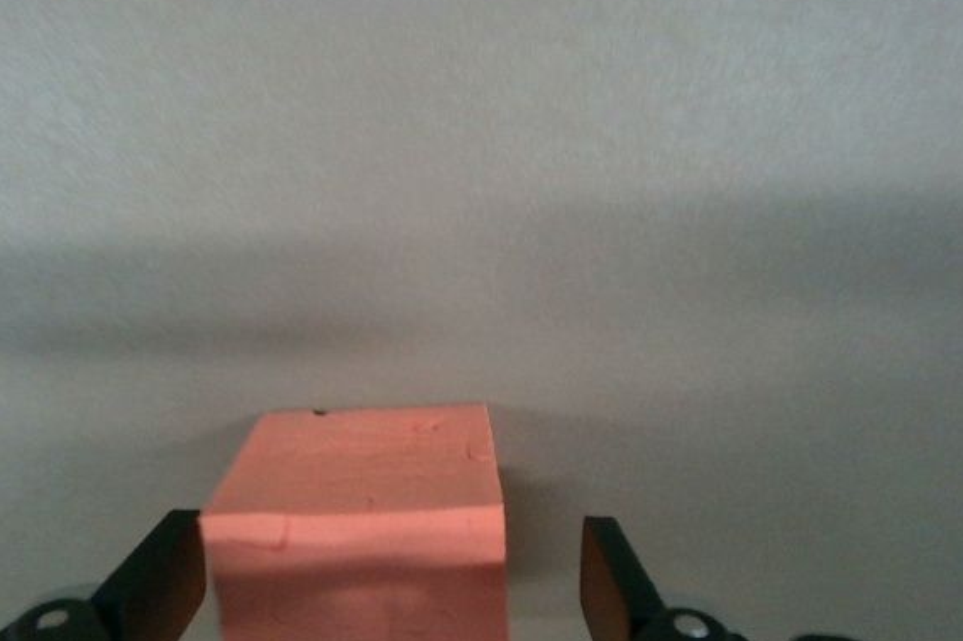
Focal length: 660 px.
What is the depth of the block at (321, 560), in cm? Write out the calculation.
Actual size ≈ 5.8 cm
Edge pixels: (210, 565), (502, 554)
Apparent size = sqrt((502 - 210)^2 + (565 - 554)^2) = 292 px
Distance from the camera = focal length * actual size / apparent size = 660 * 5.8 / 292 = 13.1 cm
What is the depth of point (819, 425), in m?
0.18
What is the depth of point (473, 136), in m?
0.17
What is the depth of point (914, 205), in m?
0.17
